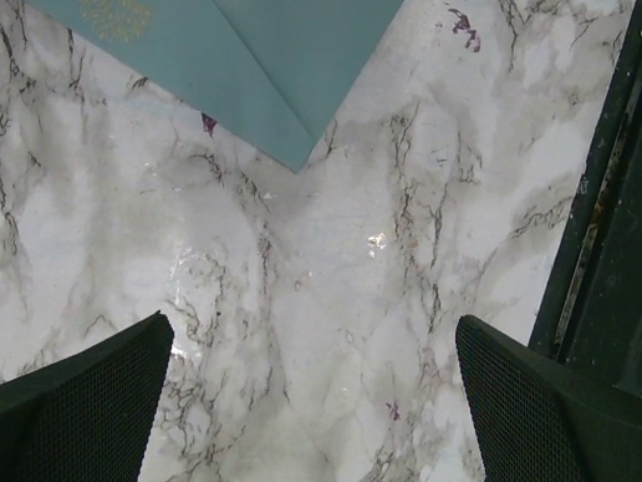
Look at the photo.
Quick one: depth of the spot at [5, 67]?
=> About 22.8 cm
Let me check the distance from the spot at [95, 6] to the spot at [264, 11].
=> About 7.6 cm
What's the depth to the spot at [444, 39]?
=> About 25.1 cm
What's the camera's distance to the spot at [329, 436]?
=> About 29.2 cm
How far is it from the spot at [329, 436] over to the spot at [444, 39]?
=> About 23.3 cm
